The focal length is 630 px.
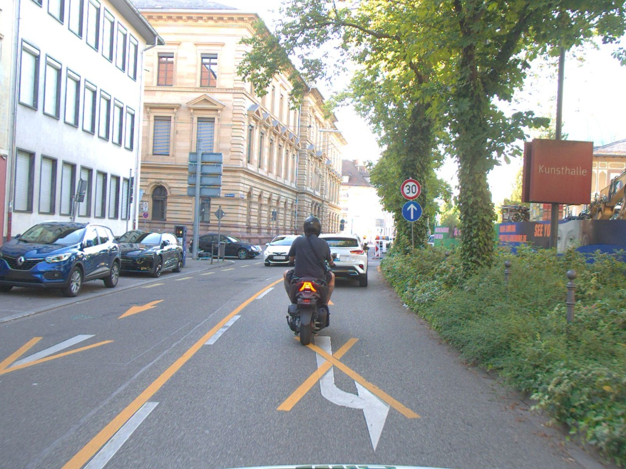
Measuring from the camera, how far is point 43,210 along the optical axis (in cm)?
2336

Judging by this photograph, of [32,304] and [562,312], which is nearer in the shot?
[562,312]

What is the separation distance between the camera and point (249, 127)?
47.8 m

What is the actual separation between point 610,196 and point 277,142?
119ft

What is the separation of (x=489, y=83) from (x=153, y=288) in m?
10.7

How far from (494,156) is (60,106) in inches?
727

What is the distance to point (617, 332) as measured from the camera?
278 inches

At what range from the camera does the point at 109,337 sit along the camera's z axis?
918 cm

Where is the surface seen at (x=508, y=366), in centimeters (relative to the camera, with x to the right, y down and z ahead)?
(199, 128, 646)

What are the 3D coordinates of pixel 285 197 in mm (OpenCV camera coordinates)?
(-2661, -3468, 62020)

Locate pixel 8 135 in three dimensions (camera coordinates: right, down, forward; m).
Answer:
(-9.80, -3.04, 20.28)

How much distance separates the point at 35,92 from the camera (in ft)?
72.7

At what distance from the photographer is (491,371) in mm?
7222

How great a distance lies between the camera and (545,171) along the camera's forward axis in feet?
48.5

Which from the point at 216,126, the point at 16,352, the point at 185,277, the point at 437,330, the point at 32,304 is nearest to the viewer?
the point at 16,352

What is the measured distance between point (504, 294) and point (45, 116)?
19.3 m

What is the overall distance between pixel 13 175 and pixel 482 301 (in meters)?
17.1

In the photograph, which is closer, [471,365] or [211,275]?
[471,365]

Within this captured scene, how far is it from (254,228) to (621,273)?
129 ft

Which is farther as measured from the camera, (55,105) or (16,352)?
(55,105)

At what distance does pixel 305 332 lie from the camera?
26.9 ft

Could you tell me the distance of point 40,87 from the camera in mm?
22302

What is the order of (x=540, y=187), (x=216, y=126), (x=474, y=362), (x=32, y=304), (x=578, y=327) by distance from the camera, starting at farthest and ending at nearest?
1. (x=216, y=126)
2. (x=540, y=187)
3. (x=32, y=304)
4. (x=474, y=362)
5. (x=578, y=327)
